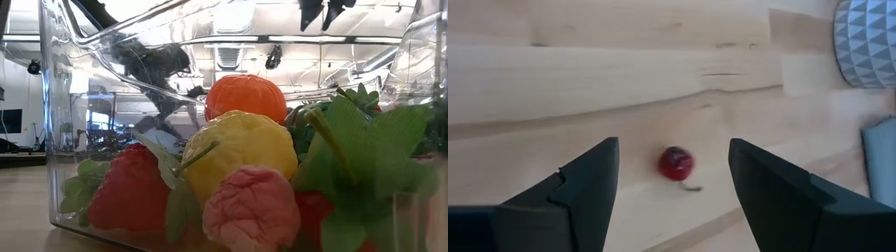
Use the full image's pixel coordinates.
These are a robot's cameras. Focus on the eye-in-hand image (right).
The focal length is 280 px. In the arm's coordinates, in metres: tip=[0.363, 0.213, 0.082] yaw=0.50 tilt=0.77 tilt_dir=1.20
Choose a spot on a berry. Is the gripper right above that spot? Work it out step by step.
Berry: at (675, 163)
Going straight down, the gripper lands at: (598, 144)
Offset right in the image ≈ 0.047 m
Offset up in the image ≈ -0.013 m
Image right, in the arm's axes = (cos(yaw), sin(yaw)) = (cos(0.50), sin(0.50)) = (0.878, 0.479)
Image up, in the arm's axes = (-sin(yaw), cos(yaw)) = (-0.479, 0.878)
Move = offset right * image right + offset up * image up = 0.047 * (0.878, 0.479) + (-0.013) * (-0.479, 0.878) = (0.047, 0.011) m
Goal = tip + move = (0.363, 0.213) + (0.047, 0.011) = (0.410, 0.224) m
Distance to move = sqrt(0.047^2 + 0.011^2) = 0.048 m
Lined up (within 0.02 m)? 0.048 >= 0.02, so no
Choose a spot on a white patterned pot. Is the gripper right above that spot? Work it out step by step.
White patterned pot: at (877, 31)
Going straight down, the gripper lands at: (598, 144)
Offset right in the image ≈ 0.296 m
Offset up in the image ≈ 0.115 m
Image right, in the arm's axes = (cos(yaw), sin(yaw)) = (cos(0.50), sin(0.50)) = (0.878, 0.479)
Image up, in the arm's axes = (-sin(yaw), cos(yaw)) = (-0.479, 0.878)
Move = offset right * image right + offset up * image up = 0.296 * (0.878, 0.479) + 0.115 * (-0.479, 0.878) = (0.205, 0.243) m
Goal = tip + move = (0.363, 0.213) + (0.205, 0.243) = (0.568, 0.456) m
Distance to move = sqrt(0.205^2 + 0.243^2) = 0.318 m
Lined up (within 0.02 m)? 0.318 >= 0.02, so no
